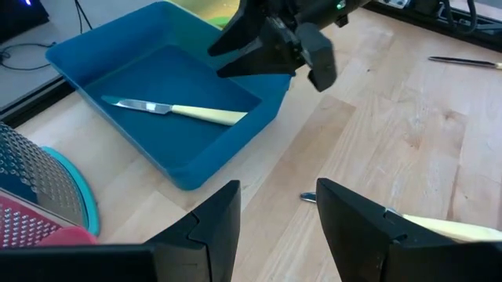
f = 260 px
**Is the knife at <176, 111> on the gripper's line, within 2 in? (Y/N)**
N

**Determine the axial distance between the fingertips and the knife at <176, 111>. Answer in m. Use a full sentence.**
The approach depth from the fingertips to the knife at <176, 111> is about 0.235 m.

